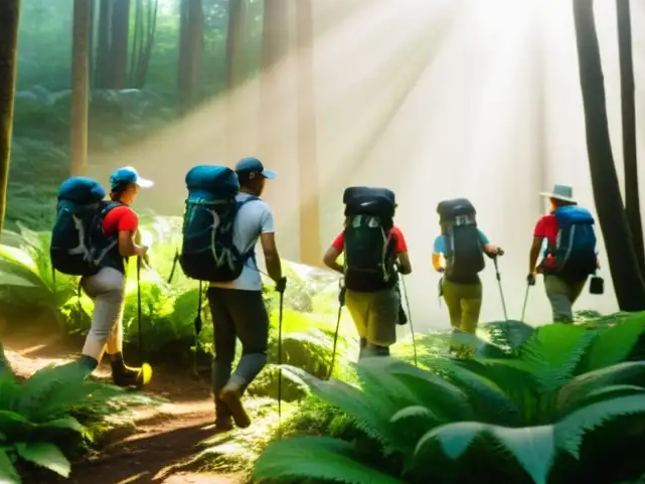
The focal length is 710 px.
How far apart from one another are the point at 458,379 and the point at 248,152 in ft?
65.7

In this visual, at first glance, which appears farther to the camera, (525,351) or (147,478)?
(147,478)

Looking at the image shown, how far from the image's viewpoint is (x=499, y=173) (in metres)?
41.0

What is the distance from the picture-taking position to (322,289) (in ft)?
33.6

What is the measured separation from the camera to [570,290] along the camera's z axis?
8.29m

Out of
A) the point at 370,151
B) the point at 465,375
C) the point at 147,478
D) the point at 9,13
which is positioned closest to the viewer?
the point at 465,375

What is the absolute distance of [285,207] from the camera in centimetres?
2406

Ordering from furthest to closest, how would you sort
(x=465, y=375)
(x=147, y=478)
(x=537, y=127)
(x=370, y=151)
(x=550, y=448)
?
(x=370, y=151), (x=537, y=127), (x=147, y=478), (x=465, y=375), (x=550, y=448)

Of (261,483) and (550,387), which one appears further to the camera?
(261,483)

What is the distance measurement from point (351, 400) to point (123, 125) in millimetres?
22385

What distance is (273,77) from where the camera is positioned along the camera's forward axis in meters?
14.1

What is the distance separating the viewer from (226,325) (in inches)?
233

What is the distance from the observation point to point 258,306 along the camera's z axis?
18.9 feet

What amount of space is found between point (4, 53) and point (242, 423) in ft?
13.7

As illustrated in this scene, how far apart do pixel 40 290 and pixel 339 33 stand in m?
24.3

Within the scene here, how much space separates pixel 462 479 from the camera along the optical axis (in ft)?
10.4

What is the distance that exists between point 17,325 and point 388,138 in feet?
87.6

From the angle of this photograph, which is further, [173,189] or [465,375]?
[173,189]

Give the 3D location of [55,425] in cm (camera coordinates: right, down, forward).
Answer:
(-192, 132, 495)

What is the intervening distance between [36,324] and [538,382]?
7417 millimetres

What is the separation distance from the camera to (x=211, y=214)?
5.54 metres

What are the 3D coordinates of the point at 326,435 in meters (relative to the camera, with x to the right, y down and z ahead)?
(0.02, 1.15, 4.22)

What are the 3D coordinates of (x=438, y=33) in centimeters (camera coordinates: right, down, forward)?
(535, -975, 3398)
